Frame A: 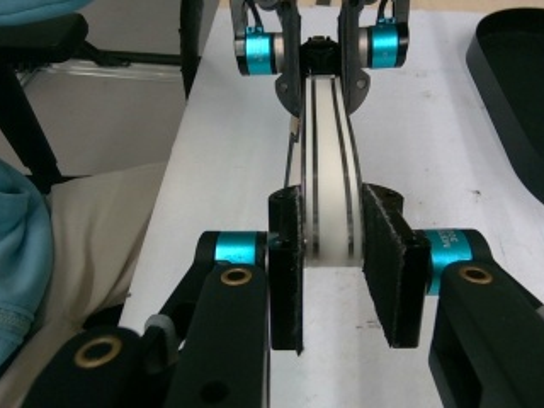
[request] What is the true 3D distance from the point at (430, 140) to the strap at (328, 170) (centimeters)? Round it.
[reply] Around 28 cm, point to point.
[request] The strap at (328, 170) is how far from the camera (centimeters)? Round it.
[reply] I'd estimate 9 cm.
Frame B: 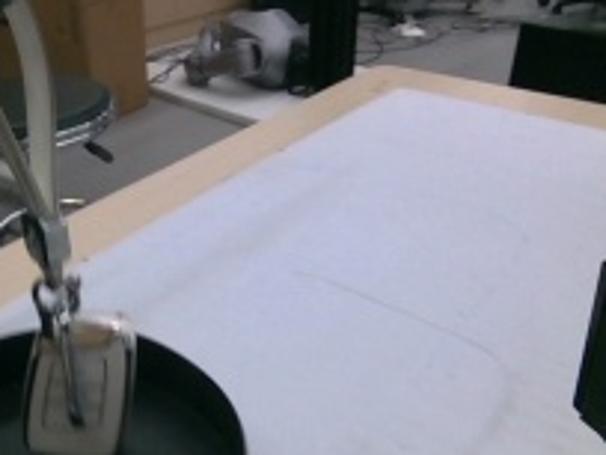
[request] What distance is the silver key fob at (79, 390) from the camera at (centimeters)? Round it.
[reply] Roughly 24 cm.
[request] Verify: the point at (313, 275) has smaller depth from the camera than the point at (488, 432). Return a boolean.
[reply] False
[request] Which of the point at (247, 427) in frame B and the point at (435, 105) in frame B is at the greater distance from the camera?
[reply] The point at (435, 105) in frame B, I'd say.
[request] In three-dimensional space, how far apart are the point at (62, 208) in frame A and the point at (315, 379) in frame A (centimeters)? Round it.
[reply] About 39 cm apart.
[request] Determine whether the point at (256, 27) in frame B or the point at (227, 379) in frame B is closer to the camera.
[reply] Closer: the point at (227, 379) in frame B
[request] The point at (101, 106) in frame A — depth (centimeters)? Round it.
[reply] That's 140 cm.
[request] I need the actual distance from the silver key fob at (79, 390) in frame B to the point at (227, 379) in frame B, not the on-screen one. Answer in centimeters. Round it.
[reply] It's about 8 cm.
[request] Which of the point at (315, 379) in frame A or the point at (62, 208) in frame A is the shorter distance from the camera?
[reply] The point at (315, 379) in frame A is nearer the lens.
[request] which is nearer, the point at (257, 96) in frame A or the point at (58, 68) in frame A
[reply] The nearer one is the point at (257, 96) in frame A.
